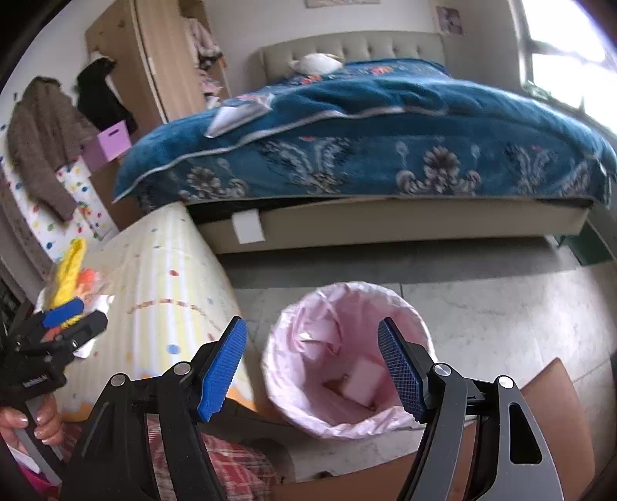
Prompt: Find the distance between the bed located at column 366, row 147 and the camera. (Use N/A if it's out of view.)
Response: It's about 44.8 cm away.

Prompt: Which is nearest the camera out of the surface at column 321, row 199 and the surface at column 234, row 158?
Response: The surface at column 234, row 158 is nearer.

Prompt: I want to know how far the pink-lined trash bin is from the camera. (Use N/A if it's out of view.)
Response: Around 47.7 cm.

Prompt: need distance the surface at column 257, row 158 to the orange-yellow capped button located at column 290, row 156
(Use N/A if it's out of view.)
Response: N/A

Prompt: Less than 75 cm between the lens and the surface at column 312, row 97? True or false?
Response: true

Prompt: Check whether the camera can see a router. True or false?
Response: false

